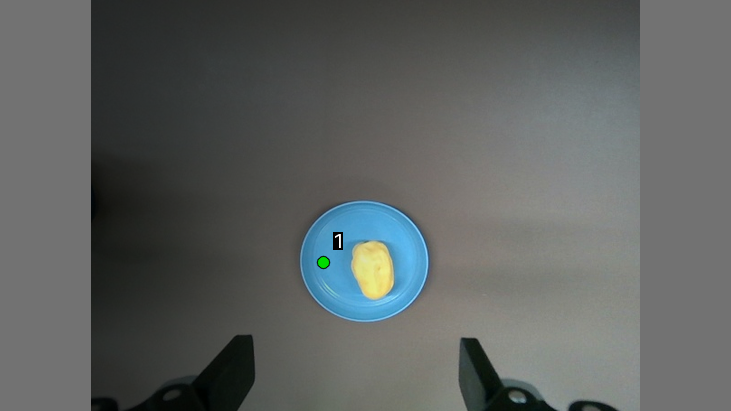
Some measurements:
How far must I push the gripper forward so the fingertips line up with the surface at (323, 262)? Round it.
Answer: Close to 39 cm.
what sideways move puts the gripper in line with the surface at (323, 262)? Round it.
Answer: It comes to 8 cm left.
